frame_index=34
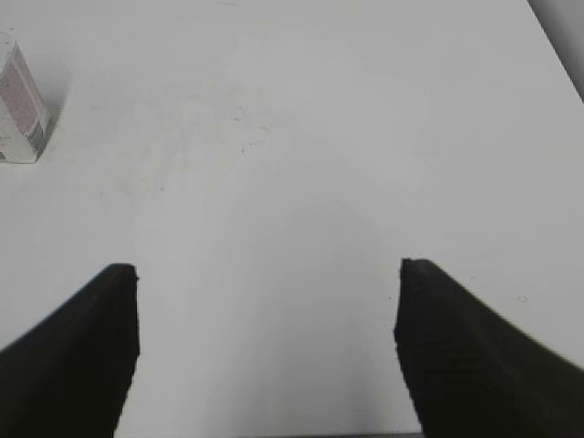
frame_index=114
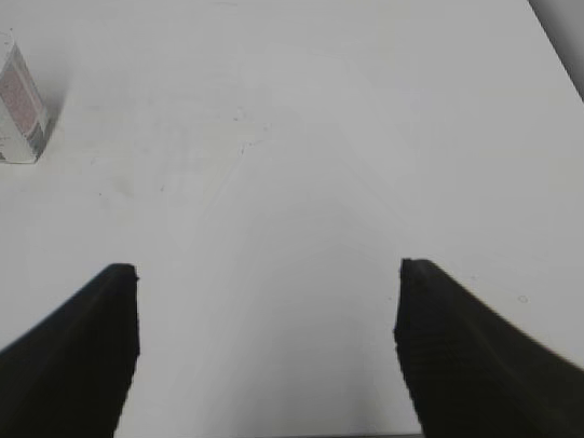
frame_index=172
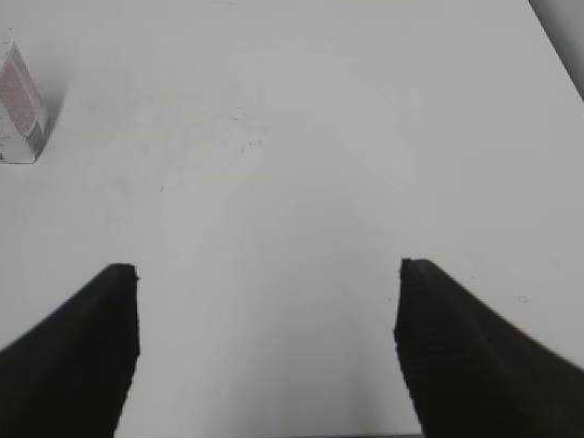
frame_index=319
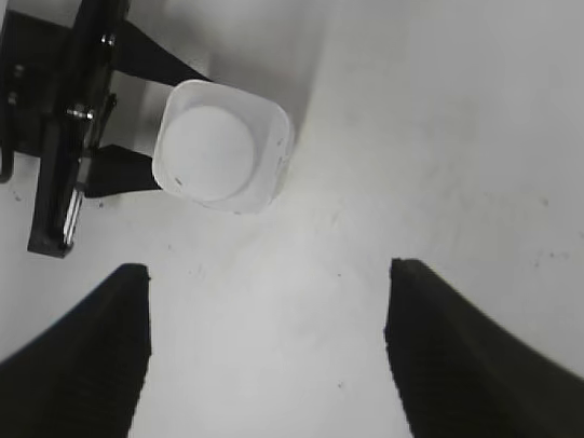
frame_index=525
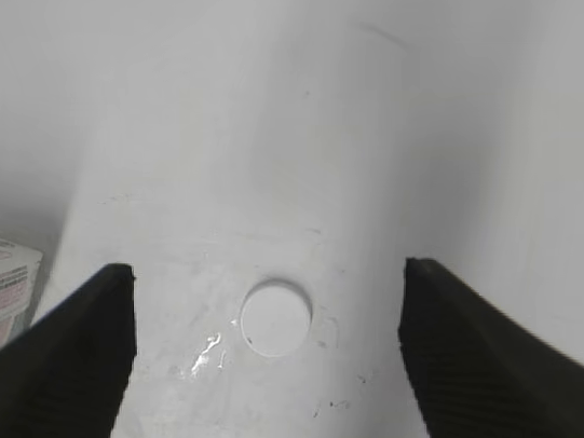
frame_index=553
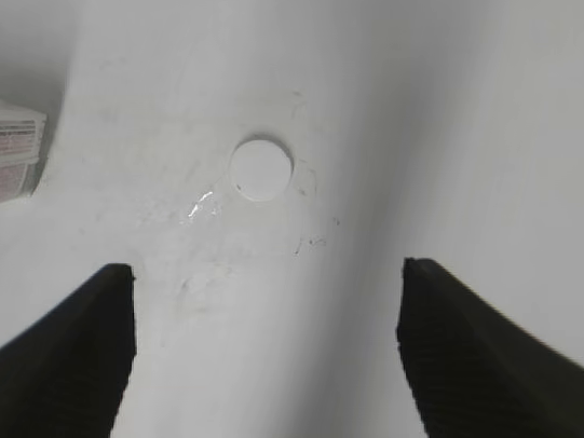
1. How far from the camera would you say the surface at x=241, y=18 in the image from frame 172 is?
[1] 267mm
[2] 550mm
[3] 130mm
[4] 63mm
2
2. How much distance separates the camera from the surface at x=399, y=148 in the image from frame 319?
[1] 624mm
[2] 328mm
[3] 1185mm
2
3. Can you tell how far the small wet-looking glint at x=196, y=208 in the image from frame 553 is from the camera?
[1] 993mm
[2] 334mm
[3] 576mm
2
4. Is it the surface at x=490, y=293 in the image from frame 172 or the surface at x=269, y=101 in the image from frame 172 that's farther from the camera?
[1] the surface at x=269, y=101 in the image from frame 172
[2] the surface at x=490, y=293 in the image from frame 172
1
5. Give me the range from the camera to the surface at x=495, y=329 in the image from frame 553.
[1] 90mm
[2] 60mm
1
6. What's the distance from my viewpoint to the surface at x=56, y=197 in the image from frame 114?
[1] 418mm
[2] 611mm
1
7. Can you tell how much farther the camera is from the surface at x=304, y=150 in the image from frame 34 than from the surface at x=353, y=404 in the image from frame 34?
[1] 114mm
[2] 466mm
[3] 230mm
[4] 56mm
1
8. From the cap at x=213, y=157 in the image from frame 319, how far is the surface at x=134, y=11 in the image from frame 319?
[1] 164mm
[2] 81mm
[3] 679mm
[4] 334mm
1
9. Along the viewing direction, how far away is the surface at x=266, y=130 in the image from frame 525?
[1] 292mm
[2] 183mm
1
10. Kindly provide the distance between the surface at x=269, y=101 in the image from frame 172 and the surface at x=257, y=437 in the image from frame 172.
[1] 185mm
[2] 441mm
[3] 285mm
3
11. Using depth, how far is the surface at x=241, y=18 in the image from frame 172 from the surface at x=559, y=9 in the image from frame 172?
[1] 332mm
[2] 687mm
1
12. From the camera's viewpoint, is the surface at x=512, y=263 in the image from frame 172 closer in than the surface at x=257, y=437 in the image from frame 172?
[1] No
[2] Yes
1
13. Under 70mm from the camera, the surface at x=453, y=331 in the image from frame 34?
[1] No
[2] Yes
1
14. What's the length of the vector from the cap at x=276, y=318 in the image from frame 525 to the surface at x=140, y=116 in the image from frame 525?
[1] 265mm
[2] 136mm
2
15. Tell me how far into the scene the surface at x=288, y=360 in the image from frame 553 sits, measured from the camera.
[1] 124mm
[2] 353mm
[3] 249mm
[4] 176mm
2
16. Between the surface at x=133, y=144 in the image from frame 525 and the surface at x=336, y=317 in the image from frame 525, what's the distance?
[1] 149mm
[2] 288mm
1
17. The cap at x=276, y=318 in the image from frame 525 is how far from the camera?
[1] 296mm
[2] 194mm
1
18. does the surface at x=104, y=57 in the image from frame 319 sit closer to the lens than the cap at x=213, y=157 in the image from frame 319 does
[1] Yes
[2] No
2
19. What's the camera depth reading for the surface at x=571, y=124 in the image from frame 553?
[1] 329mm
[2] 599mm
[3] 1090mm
1
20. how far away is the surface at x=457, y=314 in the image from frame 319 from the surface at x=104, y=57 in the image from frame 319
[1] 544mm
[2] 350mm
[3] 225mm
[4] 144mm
3
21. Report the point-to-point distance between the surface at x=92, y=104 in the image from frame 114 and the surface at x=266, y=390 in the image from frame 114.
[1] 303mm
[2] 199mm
1
